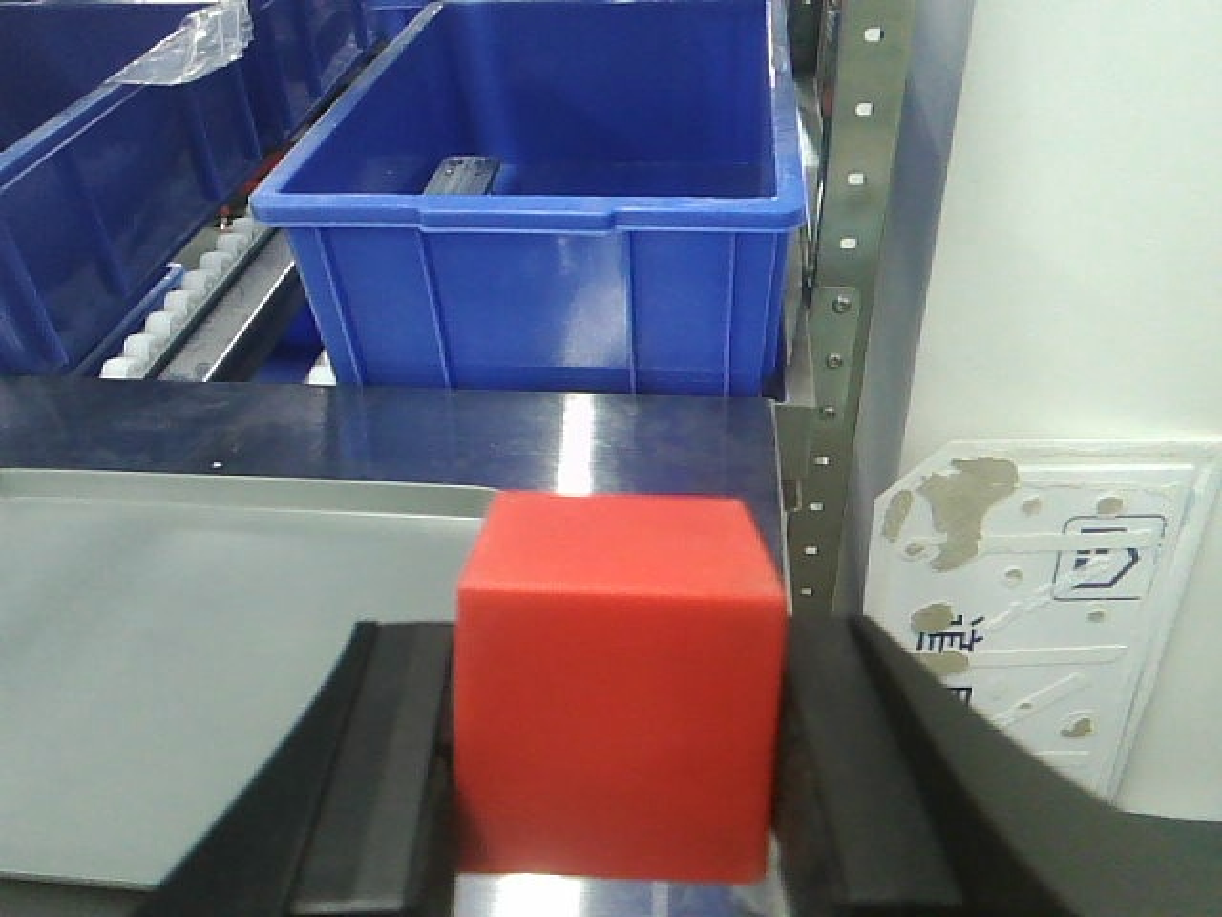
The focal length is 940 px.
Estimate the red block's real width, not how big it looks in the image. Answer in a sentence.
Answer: For the red block, the width is 0.033 m.
